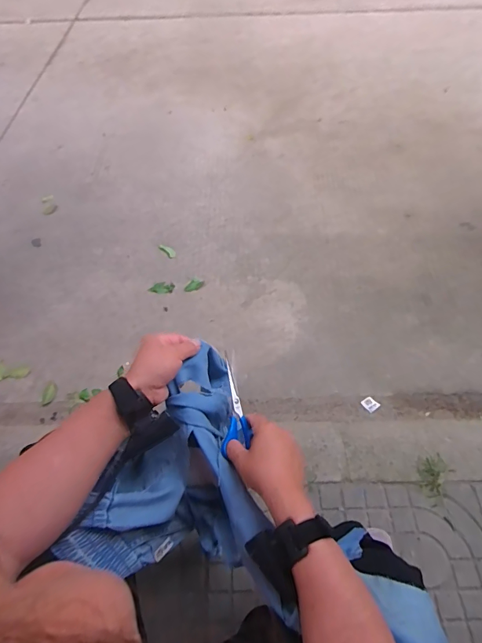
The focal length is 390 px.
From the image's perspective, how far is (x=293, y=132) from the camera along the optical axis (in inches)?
73.21

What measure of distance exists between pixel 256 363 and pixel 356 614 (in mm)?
833

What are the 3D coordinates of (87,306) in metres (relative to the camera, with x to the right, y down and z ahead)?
(-0.523, -0.052, 1.322)

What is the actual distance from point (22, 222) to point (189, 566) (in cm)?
136.8

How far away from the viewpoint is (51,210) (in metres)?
1.565

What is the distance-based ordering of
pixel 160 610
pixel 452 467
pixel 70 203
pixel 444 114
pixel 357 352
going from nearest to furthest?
pixel 160 610 → pixel 452 467 → pixel 357 352 → pixel 70 203 → pixel 444 114

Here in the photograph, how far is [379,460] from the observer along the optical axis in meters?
0.933

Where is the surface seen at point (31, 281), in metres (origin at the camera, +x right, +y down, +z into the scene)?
(-0.751, -0.142, 1.389)

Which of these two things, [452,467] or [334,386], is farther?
[334,386]

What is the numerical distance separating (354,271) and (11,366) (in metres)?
1.156

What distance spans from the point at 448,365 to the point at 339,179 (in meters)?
0.875

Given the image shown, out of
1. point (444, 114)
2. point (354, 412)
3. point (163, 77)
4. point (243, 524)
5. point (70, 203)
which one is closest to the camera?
point (243, 524)

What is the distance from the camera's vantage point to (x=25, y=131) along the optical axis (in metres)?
1.867

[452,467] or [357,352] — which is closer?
[452,467]

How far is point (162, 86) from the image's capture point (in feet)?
6.773

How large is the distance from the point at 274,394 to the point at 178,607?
21.29 inches

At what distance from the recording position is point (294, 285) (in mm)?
1316

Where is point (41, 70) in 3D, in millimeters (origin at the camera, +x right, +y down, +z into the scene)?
(-1167, -1469, 2265)

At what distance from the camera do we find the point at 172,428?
501 millimetres

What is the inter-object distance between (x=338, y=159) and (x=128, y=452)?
5.298 feet

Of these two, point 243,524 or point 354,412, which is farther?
point 354,412

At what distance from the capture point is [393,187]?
5.077 feet

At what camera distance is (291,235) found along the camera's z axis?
1.432m
